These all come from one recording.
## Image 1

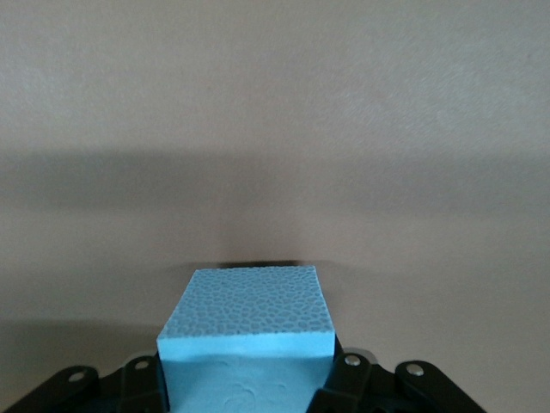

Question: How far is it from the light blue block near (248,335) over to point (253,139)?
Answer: Approx. 9.7 centimetres

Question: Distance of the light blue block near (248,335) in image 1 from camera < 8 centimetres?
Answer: No

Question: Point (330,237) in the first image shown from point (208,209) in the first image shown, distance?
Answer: Approx. 6.7 centimetres

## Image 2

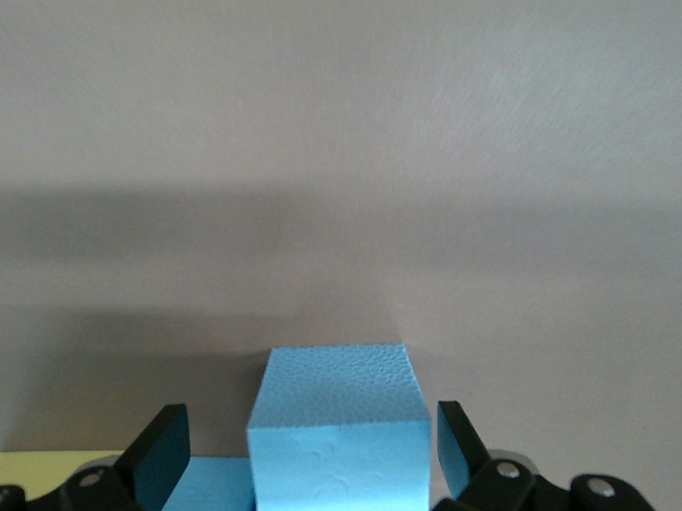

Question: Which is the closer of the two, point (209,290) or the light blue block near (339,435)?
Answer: The light blue block near (339,435)

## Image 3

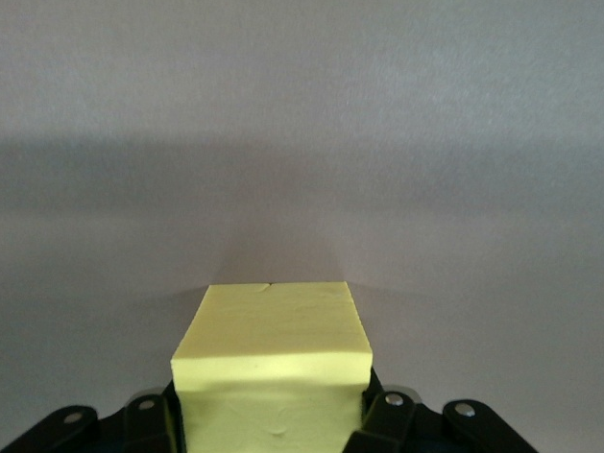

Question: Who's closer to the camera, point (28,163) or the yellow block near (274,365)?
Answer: The yellow block near (274,365)

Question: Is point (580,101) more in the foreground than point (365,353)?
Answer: No

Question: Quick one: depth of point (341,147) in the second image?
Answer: Approx. 17.1 centimetres

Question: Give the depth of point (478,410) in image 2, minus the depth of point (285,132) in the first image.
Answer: 3.1 centimetres

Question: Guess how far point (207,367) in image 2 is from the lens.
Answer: Approx. 19.2 centimetres

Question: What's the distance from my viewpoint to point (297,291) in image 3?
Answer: Approx. 15.9 centimetres

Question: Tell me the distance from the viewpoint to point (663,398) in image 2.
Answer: Approx. 19.9 centimetres

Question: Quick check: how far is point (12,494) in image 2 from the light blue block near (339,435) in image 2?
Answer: Approx. 8.2 centimetres

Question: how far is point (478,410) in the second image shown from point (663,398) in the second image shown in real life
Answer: Approx. 8.9 centimetres

